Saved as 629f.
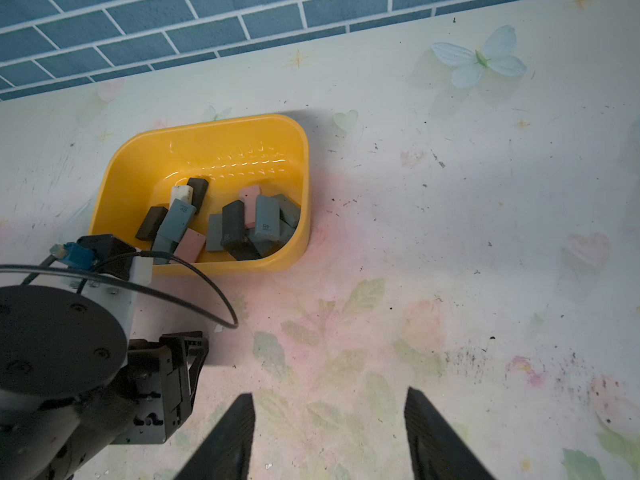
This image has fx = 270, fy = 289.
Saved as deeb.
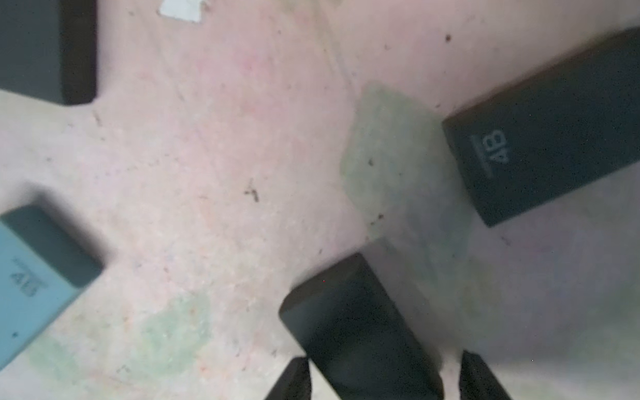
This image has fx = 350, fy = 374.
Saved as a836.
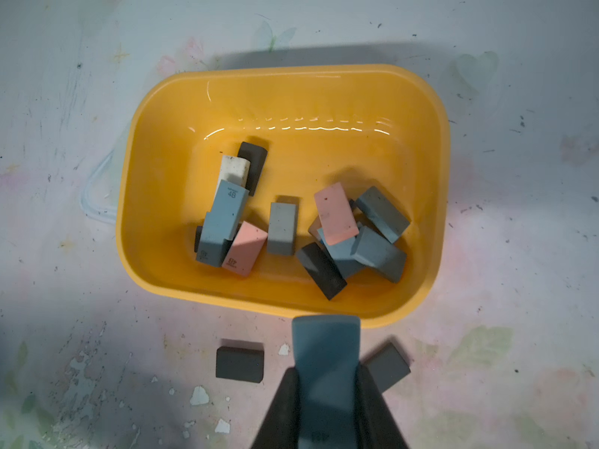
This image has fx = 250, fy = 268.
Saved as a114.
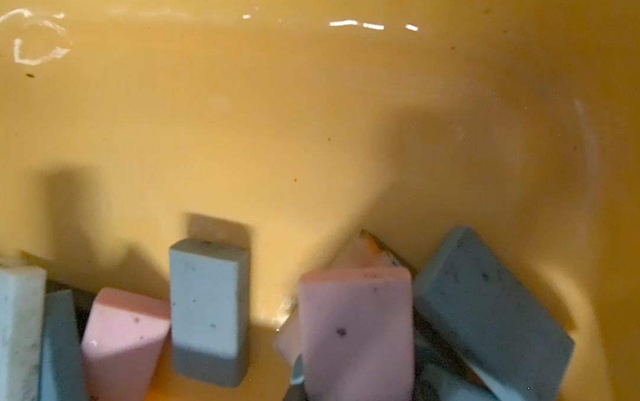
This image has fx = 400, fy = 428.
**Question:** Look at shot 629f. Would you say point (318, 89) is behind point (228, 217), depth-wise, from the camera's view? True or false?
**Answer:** true

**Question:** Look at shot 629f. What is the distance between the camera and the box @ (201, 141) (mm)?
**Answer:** 339 mm

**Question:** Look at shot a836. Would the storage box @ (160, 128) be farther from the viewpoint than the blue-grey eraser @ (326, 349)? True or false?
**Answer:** true

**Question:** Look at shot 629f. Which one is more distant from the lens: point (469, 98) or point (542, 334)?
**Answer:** point (469, 98)

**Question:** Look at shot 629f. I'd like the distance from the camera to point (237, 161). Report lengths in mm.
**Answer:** 362 mm

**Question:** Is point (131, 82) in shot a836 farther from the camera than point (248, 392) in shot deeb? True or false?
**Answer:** true

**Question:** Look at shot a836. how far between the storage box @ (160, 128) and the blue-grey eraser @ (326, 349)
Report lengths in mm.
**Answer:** 233 mm

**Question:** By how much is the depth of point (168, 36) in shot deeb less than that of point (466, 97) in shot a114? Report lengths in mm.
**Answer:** 25 mm

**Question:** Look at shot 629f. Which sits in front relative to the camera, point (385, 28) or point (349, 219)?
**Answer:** point (349, 219)

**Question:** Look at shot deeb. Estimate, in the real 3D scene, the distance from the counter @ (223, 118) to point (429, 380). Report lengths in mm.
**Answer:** 83 mm

